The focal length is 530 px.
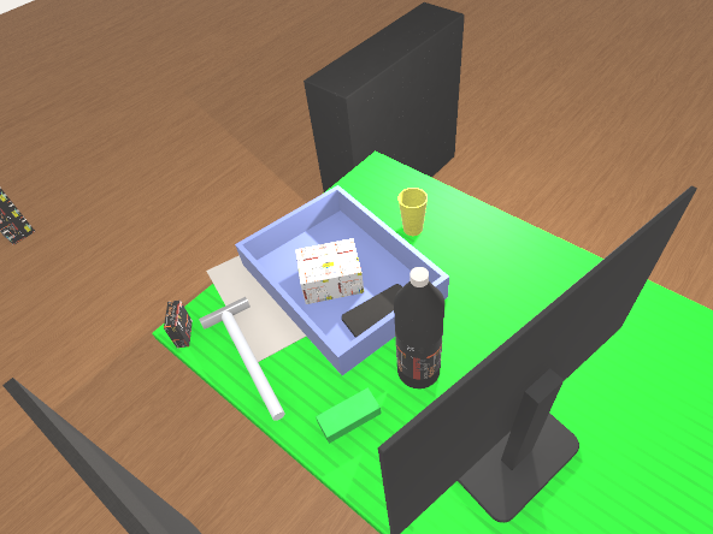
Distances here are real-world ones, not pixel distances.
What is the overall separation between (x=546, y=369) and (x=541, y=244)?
583mm

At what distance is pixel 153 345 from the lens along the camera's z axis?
2.22m

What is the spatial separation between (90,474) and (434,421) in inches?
24.52

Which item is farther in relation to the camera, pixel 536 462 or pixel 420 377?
pixel 420 377

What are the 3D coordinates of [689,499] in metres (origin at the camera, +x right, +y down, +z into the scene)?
(0.567, 0.397, 0.877)

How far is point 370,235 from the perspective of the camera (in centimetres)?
132.4

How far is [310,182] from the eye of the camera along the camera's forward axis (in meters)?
2.79

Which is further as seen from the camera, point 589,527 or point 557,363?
point 589,527

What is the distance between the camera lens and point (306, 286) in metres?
1.16

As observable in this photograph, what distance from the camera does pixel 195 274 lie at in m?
2.44

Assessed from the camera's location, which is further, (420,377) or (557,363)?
(420,377)

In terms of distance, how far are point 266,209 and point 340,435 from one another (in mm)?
1833

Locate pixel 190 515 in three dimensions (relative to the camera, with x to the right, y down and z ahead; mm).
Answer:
(-545, 820, 1767)

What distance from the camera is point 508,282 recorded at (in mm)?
1205

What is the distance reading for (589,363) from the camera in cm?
105.5

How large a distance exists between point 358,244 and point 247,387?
1.434 feet

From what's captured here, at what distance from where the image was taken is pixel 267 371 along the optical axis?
1113 millimetres
